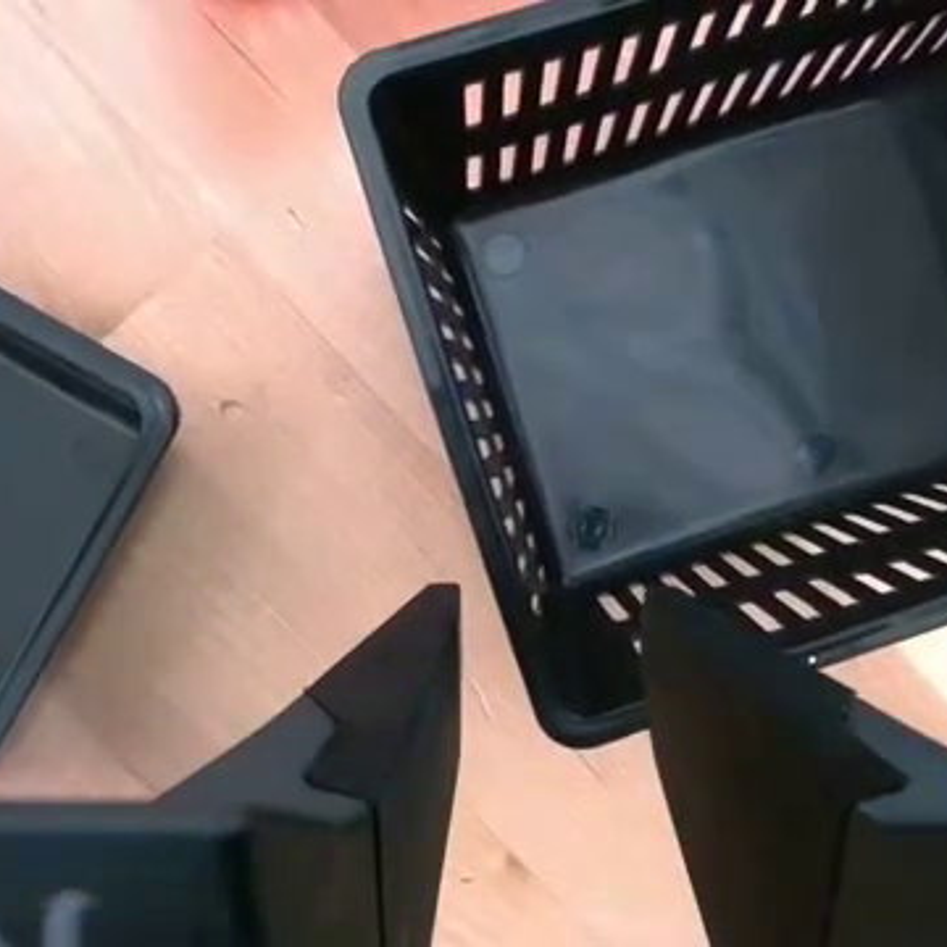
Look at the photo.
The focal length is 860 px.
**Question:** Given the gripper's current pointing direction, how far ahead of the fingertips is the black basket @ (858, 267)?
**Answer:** roughly 9.4 cm

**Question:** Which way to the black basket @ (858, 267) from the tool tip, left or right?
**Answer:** right

